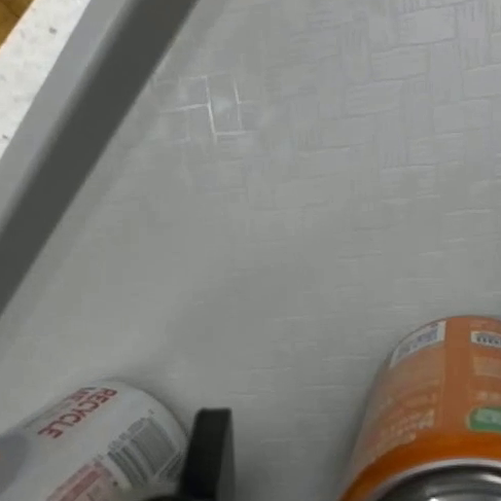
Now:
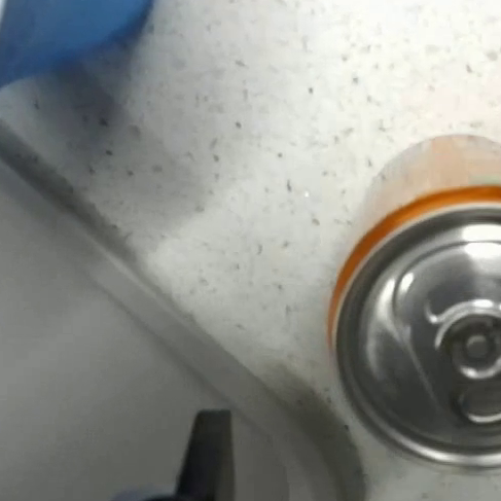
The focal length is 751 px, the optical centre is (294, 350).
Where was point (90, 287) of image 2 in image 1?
out of view
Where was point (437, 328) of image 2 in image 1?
moved
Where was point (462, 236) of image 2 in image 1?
moved
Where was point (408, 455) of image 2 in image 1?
out of view
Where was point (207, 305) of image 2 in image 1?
out of view
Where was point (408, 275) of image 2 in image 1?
moved
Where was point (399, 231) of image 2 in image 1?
moved
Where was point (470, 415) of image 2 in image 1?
out of view
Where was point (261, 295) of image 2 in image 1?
out of view
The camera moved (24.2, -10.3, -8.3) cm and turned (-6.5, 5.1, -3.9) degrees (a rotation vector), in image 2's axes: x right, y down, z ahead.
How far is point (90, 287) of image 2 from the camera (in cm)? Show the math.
In image 1: out of view, so can't triangulate
Estimated depth ≈ 25.5 cm
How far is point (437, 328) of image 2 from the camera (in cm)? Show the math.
In image 1: it moved, so can't triangulate
Estimated depth ≈ 13.7 cm
